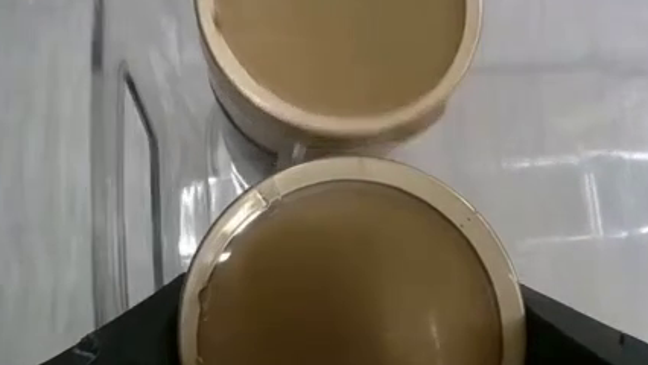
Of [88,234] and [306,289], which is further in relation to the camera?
[88,234]

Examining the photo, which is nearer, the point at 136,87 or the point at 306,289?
the point at 306,289

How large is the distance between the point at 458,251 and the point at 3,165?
19.5cm

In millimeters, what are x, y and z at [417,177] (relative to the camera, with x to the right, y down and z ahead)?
(16, -1, 86)

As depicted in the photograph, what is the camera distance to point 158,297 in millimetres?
88

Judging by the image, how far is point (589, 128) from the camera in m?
0.236

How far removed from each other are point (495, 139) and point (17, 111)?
20.8 cm

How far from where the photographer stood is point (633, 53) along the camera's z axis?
24.6cm

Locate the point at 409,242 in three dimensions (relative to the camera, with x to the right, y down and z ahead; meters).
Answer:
(0.014, 0.010, 0.084)

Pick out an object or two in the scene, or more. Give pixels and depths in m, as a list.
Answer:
- tan jar (350, 323): 0.082 m

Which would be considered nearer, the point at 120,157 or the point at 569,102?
the point at 120,157

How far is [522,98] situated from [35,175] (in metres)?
0.216

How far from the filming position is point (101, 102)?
21.0 centimetres

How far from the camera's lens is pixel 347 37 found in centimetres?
10.4

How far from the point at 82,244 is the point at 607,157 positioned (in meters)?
0.236

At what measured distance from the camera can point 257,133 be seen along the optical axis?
0.111 meters

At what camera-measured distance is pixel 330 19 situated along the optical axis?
0.104m

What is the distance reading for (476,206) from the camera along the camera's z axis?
221 mm
